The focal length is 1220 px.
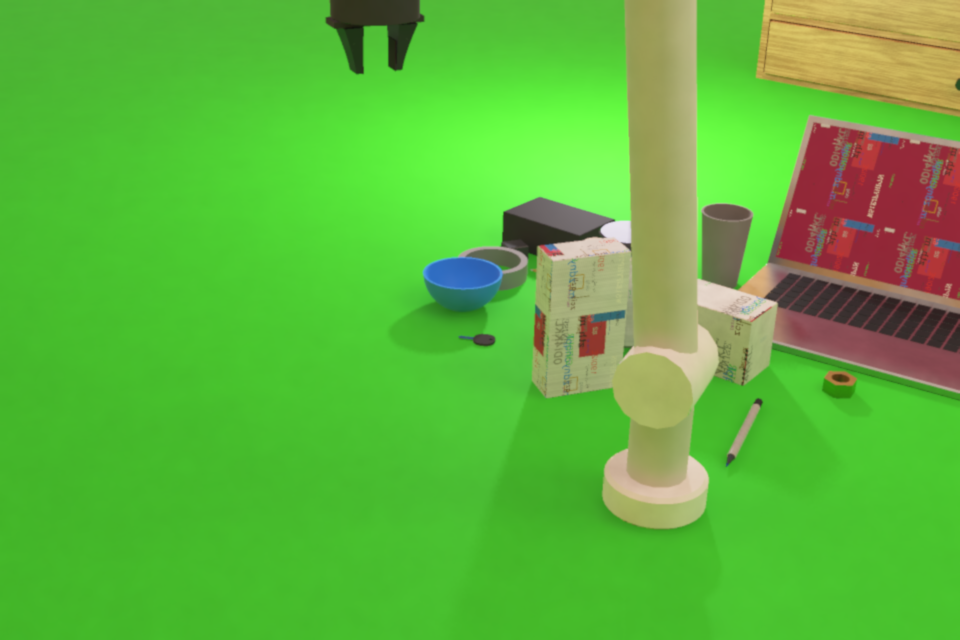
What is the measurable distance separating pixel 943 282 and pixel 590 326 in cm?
53.2

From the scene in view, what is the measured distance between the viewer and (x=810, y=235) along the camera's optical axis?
1645 millimetres

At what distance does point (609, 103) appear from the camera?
240.4 centimetres

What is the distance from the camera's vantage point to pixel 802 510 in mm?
1160

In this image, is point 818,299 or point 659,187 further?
point 818,299

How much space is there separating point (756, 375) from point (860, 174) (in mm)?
387

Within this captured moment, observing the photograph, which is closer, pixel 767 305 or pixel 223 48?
pixel 767 305

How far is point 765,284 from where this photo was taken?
160.3cm

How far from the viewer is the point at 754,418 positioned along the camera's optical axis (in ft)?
4.27

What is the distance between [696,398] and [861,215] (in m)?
0.66

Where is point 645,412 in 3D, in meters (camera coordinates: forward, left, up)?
(1.085, -0.147, -0.082)

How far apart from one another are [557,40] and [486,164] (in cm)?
93.0

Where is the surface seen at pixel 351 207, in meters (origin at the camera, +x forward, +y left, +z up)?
(1.861, 0.196, 0.172)

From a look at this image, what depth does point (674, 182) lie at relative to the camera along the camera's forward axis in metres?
1.01

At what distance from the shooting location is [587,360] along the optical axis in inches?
52.74

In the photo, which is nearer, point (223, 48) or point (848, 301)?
point (848, 301)

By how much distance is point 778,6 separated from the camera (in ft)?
8.23

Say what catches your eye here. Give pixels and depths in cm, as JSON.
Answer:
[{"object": "nut", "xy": [839, 384], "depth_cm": 135.0}, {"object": "pen", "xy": [744, 431], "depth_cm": 127.2}]
